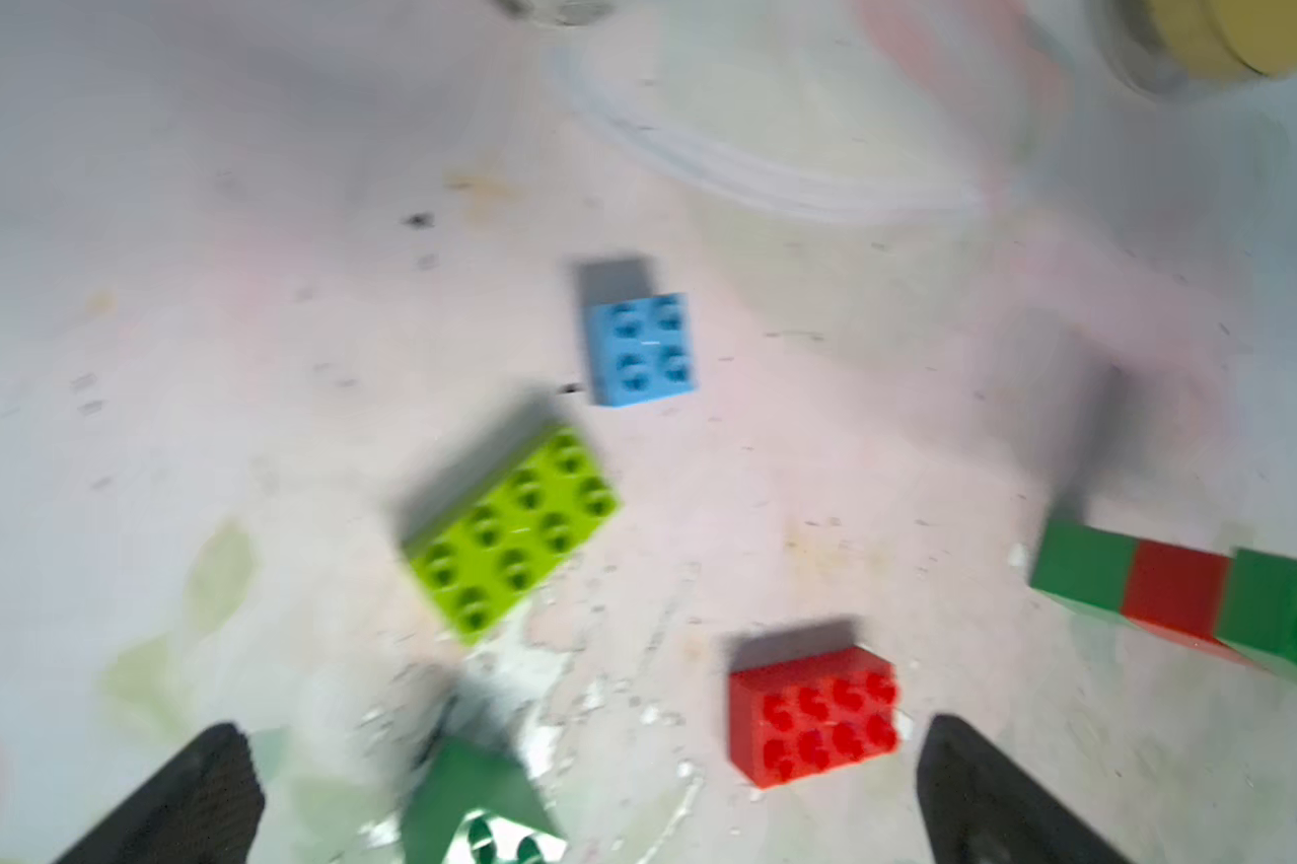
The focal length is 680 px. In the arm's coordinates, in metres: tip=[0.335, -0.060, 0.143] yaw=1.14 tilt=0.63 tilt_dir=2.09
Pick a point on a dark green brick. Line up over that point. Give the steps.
Dark green brick: pixel (475, 828)
Going straight down, the gripper lands at: (427, 531)
Offset right in the image ≈ 0.009 m
Offset up in the image ≈ -0.072 m
Image right, in the arm's axes = (cos(yaw), sin(yaw)) = (cos(1.14), sin(1.14)) = (0.418, 0.909)
Image up, in the arm's axes = (-sin(yaw), cos(yaw)) = (-0.909, 0.418)
Move = offset right × image right + offset up × image up = 0.009 × (0.418, 0.909) + (-0.072) × (-0.909, 0.418) = (0.069, -0.022) m
Target = tip + move = (0.335, -0.060) + (0.069, -0.022) = (0.404, -0.082) m
Distance to move = √(0.069² + (-0.022)²) = 0.072 m
Lined up before moving (within 0.02 m)? 0.072 ≥ 0.02, so no
